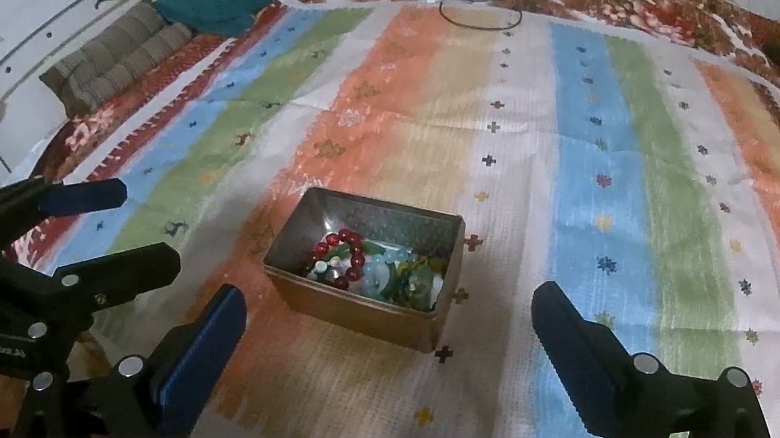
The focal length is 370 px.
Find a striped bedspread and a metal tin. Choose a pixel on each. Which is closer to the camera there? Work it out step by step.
Striped bedspread: at (640, 172), depth: about 37.3 cm
Metal tin: at (324, 210), depth: about 33.8 cm
Depths: 33.8 < 37.3
Closer: metal tin
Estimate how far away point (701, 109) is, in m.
0.45
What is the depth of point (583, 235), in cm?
33.0
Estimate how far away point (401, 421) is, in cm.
22.7
